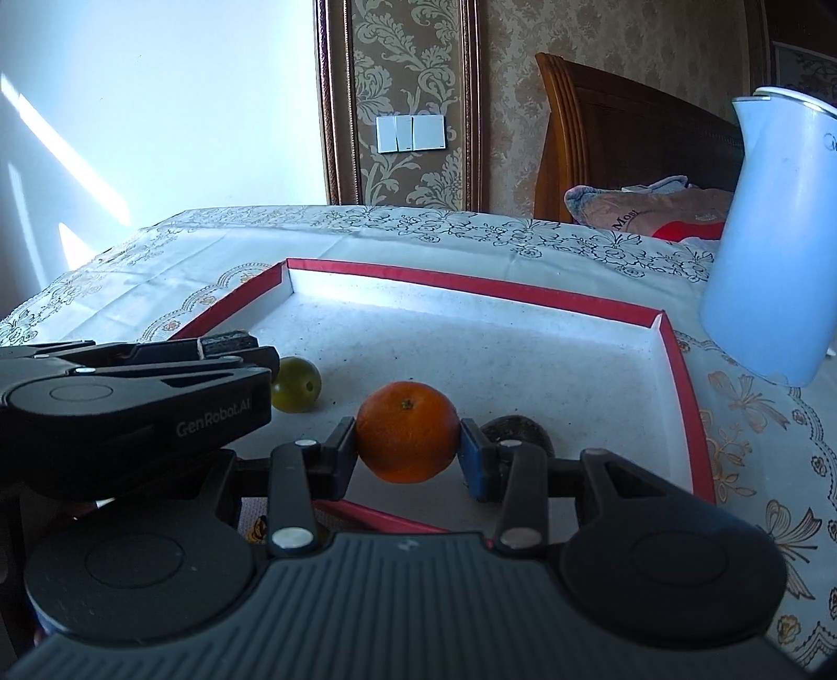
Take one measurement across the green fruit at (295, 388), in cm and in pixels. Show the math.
Physical span: about 3.2 cm
Endpoints: (288, 413), (305, 359)
Apparent span = sqrt((305 - 288)^2 + (413 - 359)^2) = 57 px
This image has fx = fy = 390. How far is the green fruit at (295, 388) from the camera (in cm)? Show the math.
Distance from the camera = focal length * physical span / apparent span = 390 * 3.2 / 57 = 21.9 cm
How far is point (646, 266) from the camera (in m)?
0.391
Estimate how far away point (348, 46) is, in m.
0.690
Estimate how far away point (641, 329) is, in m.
0.245
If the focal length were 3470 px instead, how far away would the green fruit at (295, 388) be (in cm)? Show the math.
Distance from the camera = focal length * physical span / apparent span = 3470 * 3.2 / 57 = 194.8 cm
